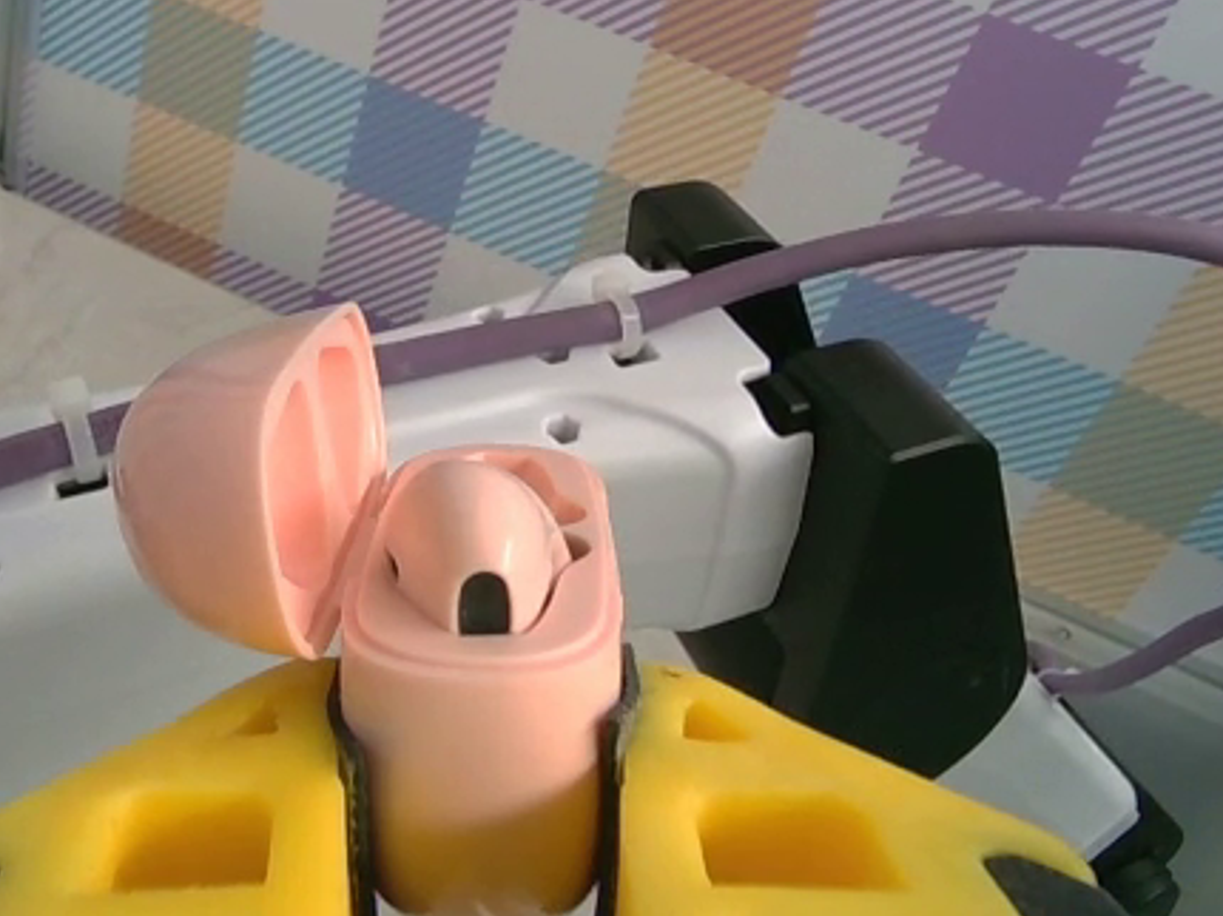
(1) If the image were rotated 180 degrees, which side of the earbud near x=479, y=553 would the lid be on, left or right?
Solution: right
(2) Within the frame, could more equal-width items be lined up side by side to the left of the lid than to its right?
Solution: no
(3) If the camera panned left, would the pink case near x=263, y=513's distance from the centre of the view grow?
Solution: no
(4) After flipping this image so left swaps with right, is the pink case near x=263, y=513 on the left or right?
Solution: right
